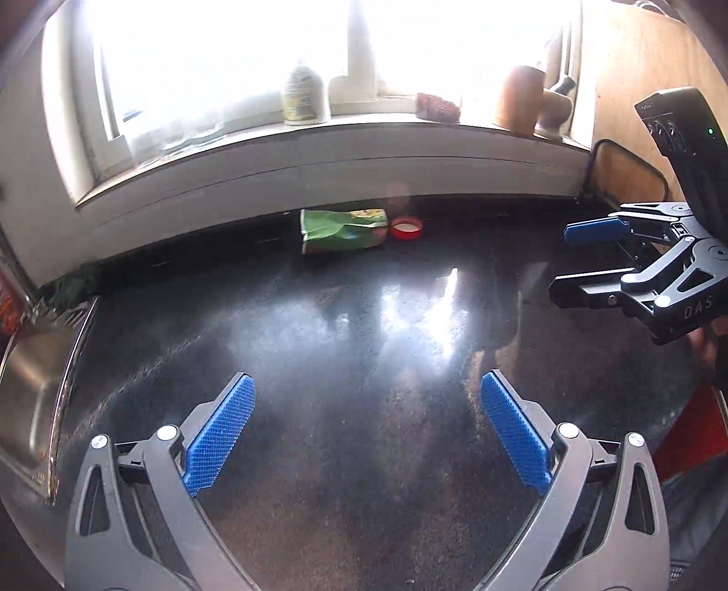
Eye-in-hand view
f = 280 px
For the spot at pixel (463, 498) and the spot at pixel (568, 297), how much farther from the camera is the first? [inches] Answer in a sentence.
The offset in depth of the spot at pixel (463, 498) relative to the spot at pixel (568, 297) is 2.5 inches.
what is distance of the spot at pixel (309, 483) to the camera
[inches] Answer in a sentence.
The camera is separated from the spot at pixel (309, 483) by 7.7 inches.
how far between the spot at pixel (238, 180) and the spot at pixel (309, 483)
[inches] Answer in a sentence.
The straight-line distance between the spot at pixel (238, 180) and the spot at pixel (309, 483) is 16.0 inches.
